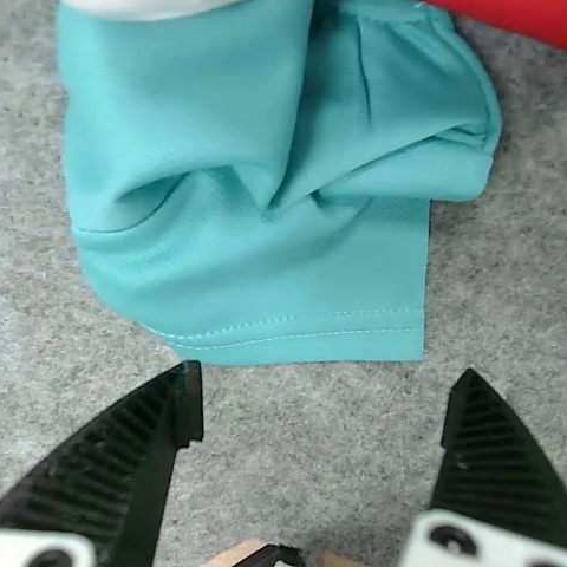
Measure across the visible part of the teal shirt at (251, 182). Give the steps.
True span ≈ 10.8 cm
Endpoints: (66, 182), (487, 182)
Apparent span = 487 − 66 = 421 px
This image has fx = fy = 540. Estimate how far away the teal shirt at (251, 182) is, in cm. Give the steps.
Distance = focal length × true span / apparent span = 540 × 10.8 / 421 = 13.9 cm
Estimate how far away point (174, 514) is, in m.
0.202
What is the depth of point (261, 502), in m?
0.201
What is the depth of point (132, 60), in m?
0.111
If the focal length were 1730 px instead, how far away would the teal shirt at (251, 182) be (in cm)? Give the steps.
Distance = focal length × true span / apparent span = 1730 × 10.8 / 421 = 44.4 cm
